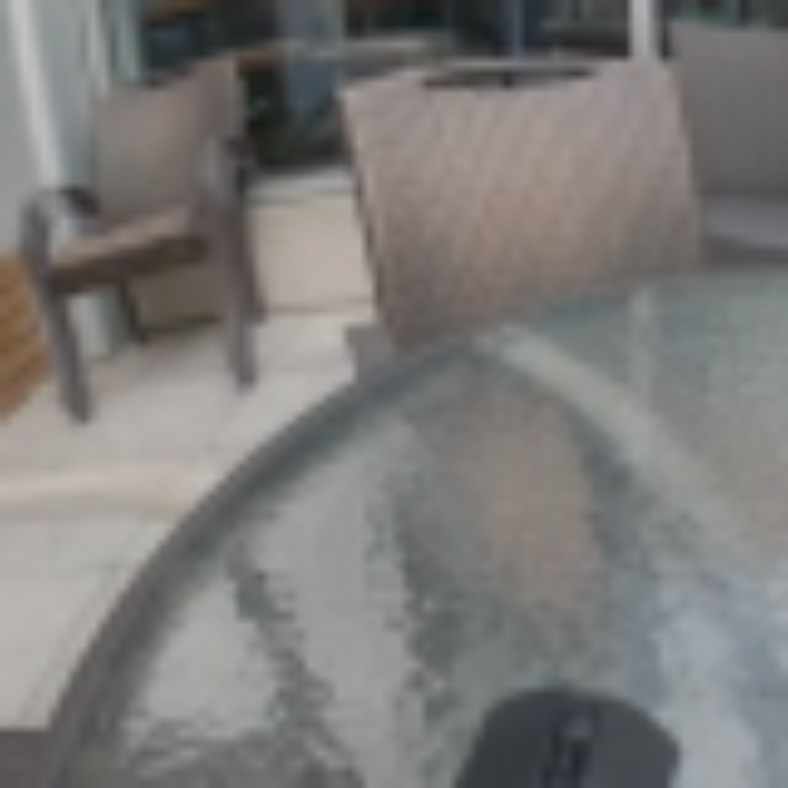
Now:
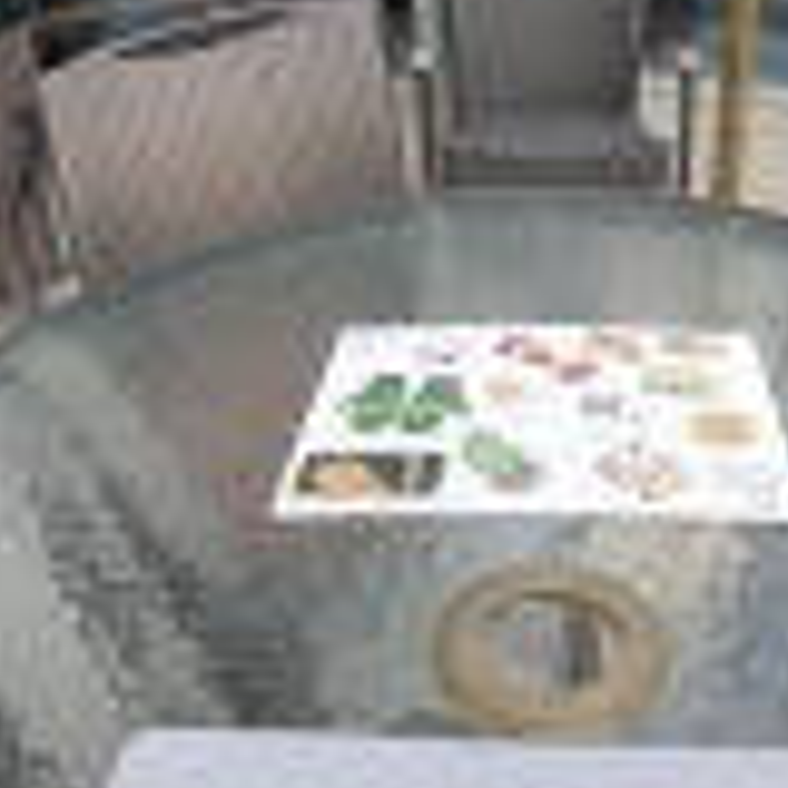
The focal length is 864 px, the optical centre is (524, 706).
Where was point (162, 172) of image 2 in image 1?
[472, 209]
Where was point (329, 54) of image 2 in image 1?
[640, 116]
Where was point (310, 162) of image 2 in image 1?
[616, 224]
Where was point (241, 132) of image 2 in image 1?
[552, 183]
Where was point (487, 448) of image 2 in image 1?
out of view
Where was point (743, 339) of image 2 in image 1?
out of view
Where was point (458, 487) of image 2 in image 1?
out of view
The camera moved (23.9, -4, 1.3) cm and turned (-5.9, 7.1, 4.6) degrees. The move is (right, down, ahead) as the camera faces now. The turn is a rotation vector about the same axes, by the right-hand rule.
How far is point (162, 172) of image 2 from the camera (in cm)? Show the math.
In image 1: (472, 209)
Lens distortion: too large to triangulate
Depth ≈ 92.5 cm
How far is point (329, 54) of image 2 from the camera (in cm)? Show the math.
In image 1: (640, 116)
Lens distortion: too large to triangulate
Depth ≈ 91.8 cm
